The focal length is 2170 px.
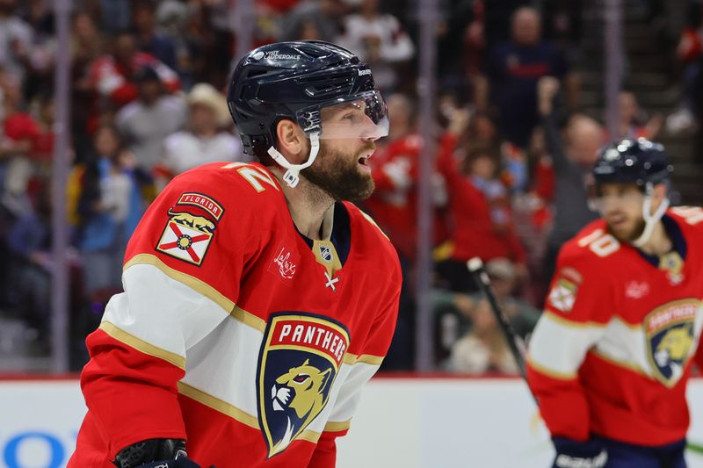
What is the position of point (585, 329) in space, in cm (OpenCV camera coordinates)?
(67, 28, 623)

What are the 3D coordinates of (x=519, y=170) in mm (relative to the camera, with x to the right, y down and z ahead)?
(790, -297, 10172)

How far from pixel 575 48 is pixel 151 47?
203 centimetres

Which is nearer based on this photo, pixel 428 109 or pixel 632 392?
pixel 632 392

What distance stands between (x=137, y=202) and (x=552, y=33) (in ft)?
7.48

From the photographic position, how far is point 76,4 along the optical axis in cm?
988

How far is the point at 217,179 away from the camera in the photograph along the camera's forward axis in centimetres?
334

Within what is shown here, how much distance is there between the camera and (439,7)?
10148mm

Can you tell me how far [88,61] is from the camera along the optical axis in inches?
396

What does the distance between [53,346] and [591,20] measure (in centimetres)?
300

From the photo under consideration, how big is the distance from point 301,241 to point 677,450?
3082 millimetres

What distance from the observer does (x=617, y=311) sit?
20.6ft

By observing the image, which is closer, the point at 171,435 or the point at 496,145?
the point at 171,435

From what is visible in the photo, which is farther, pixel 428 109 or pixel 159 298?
pixel 428 109

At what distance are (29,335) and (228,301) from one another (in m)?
6.40

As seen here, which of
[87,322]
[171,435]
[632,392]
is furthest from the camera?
[87,322]

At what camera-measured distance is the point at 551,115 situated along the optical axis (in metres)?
10.3

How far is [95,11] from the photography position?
10.1 metres

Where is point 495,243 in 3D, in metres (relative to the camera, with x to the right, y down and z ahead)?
(0.66, 0.04, 9.97)

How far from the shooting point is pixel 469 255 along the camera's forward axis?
9836mm

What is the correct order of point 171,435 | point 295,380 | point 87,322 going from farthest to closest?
point 87,322
point 295,380
point 171,435

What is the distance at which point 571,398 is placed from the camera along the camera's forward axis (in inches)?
246

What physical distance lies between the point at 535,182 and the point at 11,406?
3.59 metres
